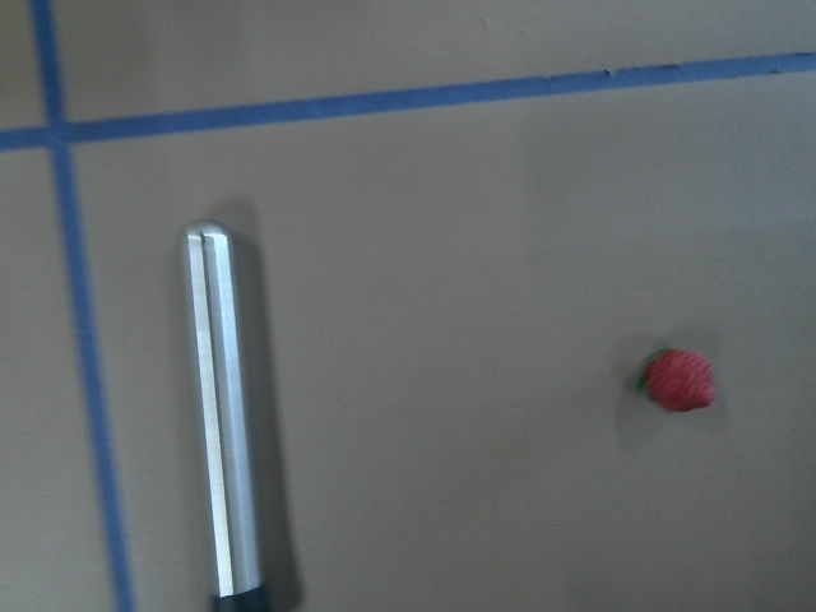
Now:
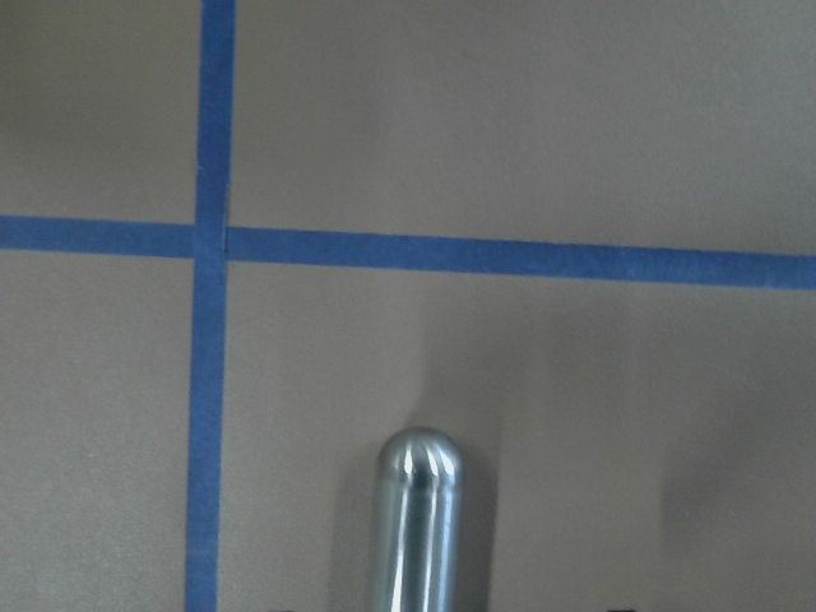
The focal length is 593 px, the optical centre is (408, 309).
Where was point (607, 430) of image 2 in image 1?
[323, 210]
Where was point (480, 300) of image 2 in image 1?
[232, 144]
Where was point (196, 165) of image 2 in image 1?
[42, 88]
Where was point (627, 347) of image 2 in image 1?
[325, 158]
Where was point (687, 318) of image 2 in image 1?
[356, 135]
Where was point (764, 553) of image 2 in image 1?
[430, 268]
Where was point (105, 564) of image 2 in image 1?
[27, 350]
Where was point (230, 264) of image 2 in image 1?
[73, 146]
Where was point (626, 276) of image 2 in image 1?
[315, 116]
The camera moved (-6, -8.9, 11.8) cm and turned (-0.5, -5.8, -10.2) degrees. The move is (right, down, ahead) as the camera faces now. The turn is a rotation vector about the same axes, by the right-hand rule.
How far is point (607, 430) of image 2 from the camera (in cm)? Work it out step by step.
Same point in image 1: (323, 210)
Lens distortion: small
Without the rotation = (323, 210) rotated by (0.5, 5.8, 10.2) degrees = (402, 197)
Parallax in y = 197 - 430 = -233 px
Pixels from centre = 197 - 309 = -112 px
Depth = (focal length × move down - pixels from centre × move ahead) / parallax = (593 × (-8.9) - (-112) × 11.8) / (-233) = (-5277.7 - (-1321.6)) / (-233) = -3956.1 / (-233) = 17.0 cm
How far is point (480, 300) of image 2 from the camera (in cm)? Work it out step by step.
Same point in image 1: (232, 144)
Lens distortion: small
Without the rotation = (232, 144) rotated by (0.5, 5.8, 10.2) degrees = (326, 119)
Parallax in y = 119 - 300 = -181 px
Pixels from centre = 119 - 309 = -190 px
Depth = (focal length × move down - pixels from centre × move ahead) / parallax = (593 × (-8.9) - (-190) × 11.8) / (-181) = (-5277.7 - (-2242)) / (-181) = -3035.7 / (-181) = 16.8 cm
